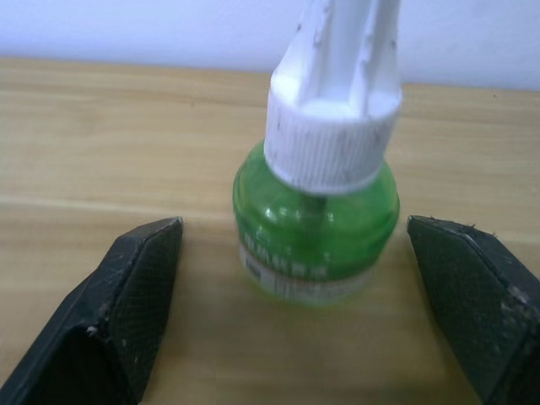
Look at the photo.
**Question:** For this image, determine the depth of pixel x=421, y=338. (in millimetres) Just the number.
**Answer:** 82

**Question:** how far is it pixel x=213, y=289 to pixel x=418, y=366
(in millimetres) Just the number.
**Answer:** 56

**Question:** How far away does pixel x=165, y=246 sit from the point where this was shot in millimetres? Just the number.
**Answer:** 87

**Question:** Which of pixel x=140, y=245 or pixel x=213, y=289 is the shorter distance from the camera?
**Answer:** pixel x=140, y=245

**Question:** How far is pixel x=337, y=320 from where the picture was taken in millimetres? Just the number.
**Answer:** 84

**Question:** camera distance: pixel x=418, y=366 less than pixel x=118, y=35?
**Answer:** yes

**Question:** Estimate how far pixel x=140, y=245 lies from pixel x=421, y=338 in the physical scene. (in millimetres) Just the number.
**Answer:** 72

